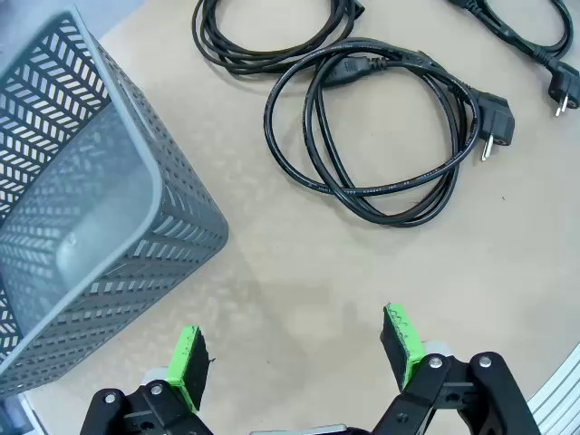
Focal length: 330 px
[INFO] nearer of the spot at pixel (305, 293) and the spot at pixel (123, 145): the spot at pixel (305, 293)
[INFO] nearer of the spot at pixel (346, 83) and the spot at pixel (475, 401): the spot at pixel (475, 401)
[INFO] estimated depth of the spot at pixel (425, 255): 23.4 cm
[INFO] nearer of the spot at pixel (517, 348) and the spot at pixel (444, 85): the spot at pixel (517, 348)
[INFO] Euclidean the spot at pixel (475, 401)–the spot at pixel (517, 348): 18.5 cm
